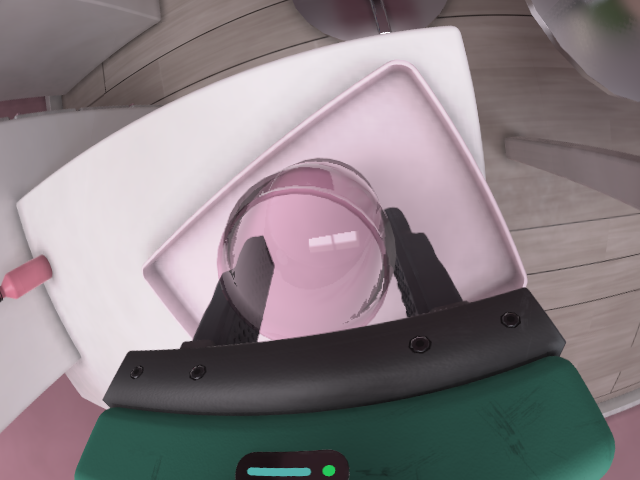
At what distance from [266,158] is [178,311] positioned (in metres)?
0.214

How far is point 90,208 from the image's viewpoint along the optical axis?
332mm

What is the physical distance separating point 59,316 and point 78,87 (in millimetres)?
1315

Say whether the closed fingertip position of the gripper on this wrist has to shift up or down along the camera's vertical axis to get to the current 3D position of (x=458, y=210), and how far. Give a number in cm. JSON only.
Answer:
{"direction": "up", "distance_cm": 2.4}

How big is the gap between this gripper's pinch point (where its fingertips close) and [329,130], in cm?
11.6

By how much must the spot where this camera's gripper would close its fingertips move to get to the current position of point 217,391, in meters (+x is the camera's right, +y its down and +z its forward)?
(-0.024, 0.033, -0.096)

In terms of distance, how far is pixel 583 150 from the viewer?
38.2cm

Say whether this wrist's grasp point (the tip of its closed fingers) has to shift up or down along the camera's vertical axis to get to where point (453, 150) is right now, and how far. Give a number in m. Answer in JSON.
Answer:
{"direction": "up", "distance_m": 0.069}

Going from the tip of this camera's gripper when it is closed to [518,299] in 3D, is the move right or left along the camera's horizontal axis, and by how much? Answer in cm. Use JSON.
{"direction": "right", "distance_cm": 4.3}

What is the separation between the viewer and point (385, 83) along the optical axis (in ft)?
0.673

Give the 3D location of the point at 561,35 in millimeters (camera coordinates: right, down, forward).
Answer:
(160, -136, 121)

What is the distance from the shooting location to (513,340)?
0.049 metres

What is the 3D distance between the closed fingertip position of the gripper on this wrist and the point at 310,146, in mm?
114

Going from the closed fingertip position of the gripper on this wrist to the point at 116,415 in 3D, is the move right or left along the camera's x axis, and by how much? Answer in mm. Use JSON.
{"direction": "left", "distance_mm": 51}

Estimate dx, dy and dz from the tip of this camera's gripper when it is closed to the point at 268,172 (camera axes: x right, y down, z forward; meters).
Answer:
(-0.047, -0.058, 0.101)

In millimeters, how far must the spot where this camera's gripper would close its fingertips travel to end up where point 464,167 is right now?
138

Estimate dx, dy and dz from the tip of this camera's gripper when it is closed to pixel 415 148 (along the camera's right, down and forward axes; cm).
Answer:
(7.2, -7.1, 6.6)

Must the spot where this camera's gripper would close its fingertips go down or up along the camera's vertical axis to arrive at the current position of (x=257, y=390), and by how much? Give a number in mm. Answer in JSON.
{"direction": "down", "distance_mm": 31}

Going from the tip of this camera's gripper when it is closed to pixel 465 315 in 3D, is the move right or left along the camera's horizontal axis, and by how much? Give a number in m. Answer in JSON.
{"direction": "right", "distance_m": 0.029}

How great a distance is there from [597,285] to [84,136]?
5.953 feet
